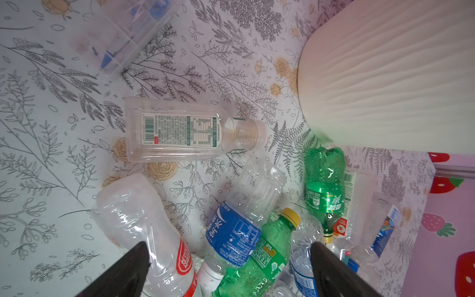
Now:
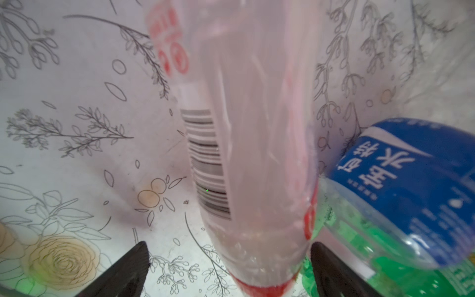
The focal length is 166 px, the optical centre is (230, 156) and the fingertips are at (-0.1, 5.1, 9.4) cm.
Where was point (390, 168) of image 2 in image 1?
[216, 228]
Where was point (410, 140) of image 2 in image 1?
[221, 215]
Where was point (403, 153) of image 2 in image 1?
[220, 221]
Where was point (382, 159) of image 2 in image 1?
[215, 224]
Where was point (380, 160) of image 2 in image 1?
[215, 224]
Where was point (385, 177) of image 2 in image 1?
[214, 232]
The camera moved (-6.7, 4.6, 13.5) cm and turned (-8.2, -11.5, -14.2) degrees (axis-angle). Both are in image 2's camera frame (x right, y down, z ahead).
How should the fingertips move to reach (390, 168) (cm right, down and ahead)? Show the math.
Match in image 1: (216, 228)
Lens distortion: small
Without the rotation = (216, 228) rotated by (8.2, 11.5, 14.2) degrees = (235, 200)
Shift in x = 235 - 390 = -155 px
Pixels from centre = 235 - 230 = 5 px
Depth = (focal length × move right - pixels from centre × move ahead) / shift = (166 × (-6.7) - 5 × 13.5) / (-155) = (-1112.2 - 67.5) / (-155) = -1179.7 / (-155) = 7.6 cm
Right of the camera = (x - centre x) × depth / focal length = (390 - 230) × 7.6 / 166 = 7.3 cm
Down from the camera = (y - centre y) × depth / focal length = (168 - 156) × 7.6 / 166 = 0.5 cm
From the fingertips = (right, down, depth) - fingertips = (7.3, 0.5, 7.6) - (-0.1, 5.1, 9.4) = (7.4, -4.6, -1.8) cm
Between the fingers? no
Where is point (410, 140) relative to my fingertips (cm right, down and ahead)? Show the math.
Match in image 1: (221, 215)
Lens distortion: small
Without the rotation = (221, 215) rotated by (8.2, 11.5, 14.2) degrees = (243, 190)
Shift in x = 243 - 410 = -167 px
Pixels from centre = 243 - 230 = 13 px
Depth = (focal length × move right - pixels from centre × move ahead) / shift = (166 × (-6.7) - 13 × 13.5) / (-167) = (-1112.2 - 175.5) / (-167) = -1287.7 / (-167) = 7.7 cm
Right of the camera = (x - centre x) × depth / focal length = (410 - 230) × 7.7 / 166 = 8.3 cm
Down from the camera = (y - centre y) × depth / focal length = (140 - 156) × 7.7 / 166 = -0.7 cm
From the fingertips = (right, down, depth) - fingertips = (8.3, -0.7, 7.7) - (-0.1, 5.1, 9.4) = (8.4, -5.8, -1.7) cm
Between the fingers? no
